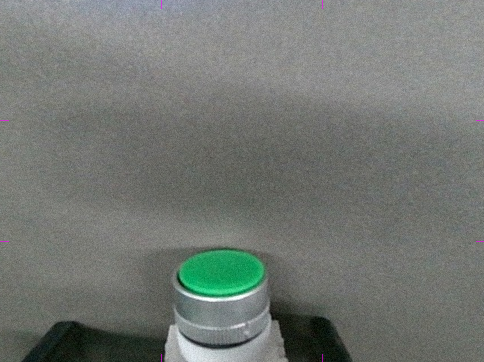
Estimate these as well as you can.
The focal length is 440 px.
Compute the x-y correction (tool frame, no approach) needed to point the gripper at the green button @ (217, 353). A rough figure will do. 1 centimetre right / 2 centimetres up
